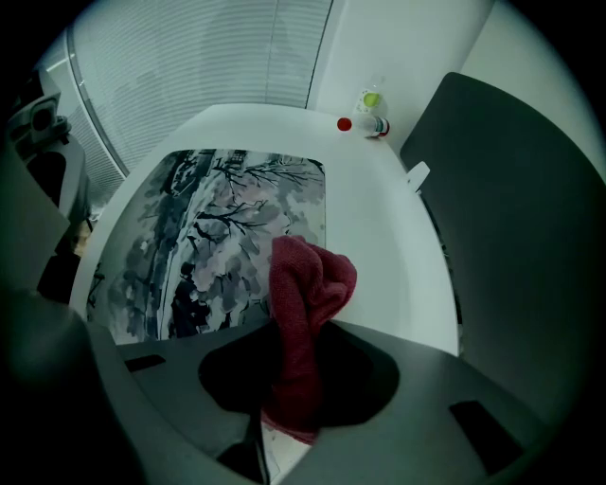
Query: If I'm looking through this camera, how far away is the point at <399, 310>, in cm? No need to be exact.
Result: Roughly 13 centimeters
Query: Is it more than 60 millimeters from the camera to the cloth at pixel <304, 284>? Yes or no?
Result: Yes
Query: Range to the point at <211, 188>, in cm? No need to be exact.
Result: Roughly 16 centimeters
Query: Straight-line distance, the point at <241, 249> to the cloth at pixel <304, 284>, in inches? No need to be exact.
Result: Roughly 3 inches
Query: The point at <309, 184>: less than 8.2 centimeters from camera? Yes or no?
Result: No
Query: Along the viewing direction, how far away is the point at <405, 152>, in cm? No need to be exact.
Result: Roughly 26 centimeters
